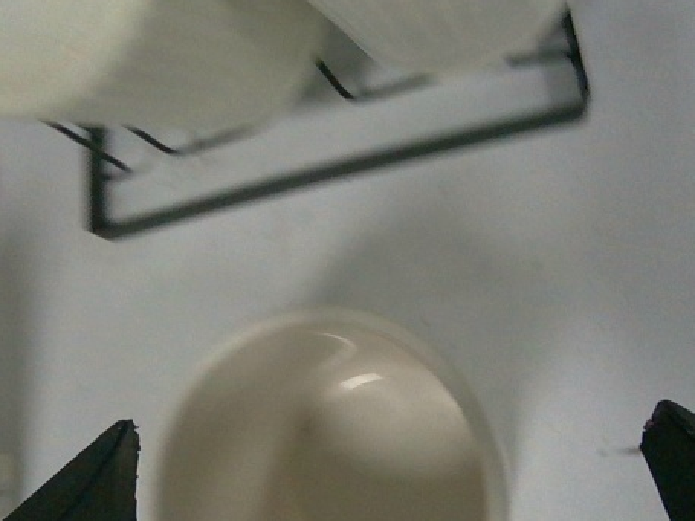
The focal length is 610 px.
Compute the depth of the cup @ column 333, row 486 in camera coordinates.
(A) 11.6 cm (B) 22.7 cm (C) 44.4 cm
(B)
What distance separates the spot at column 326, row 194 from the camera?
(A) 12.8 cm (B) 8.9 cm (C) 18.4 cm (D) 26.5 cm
(D)
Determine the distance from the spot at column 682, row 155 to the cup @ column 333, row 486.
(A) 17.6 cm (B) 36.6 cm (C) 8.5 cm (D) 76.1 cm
(A)
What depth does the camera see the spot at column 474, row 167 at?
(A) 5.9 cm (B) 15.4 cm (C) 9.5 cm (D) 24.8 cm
(D)
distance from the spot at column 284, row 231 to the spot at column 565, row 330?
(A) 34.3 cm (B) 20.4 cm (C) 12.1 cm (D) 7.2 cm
(C)
